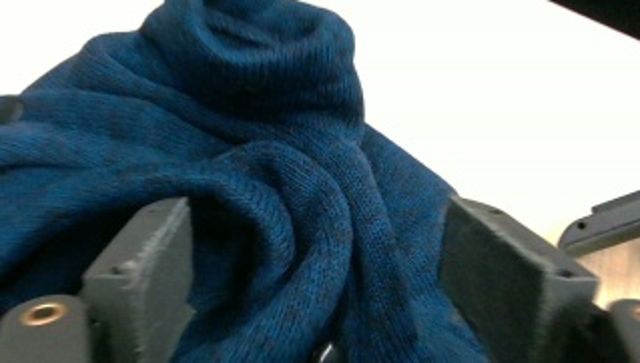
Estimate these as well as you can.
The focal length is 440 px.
the point at (x=63, y=127) to the garment located at (x=255, y=161) straight line: 0.068 m
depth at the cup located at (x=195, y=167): no cup visible
the point at (x=394, y=27) range from camera: 0.270 m
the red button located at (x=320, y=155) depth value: not in view
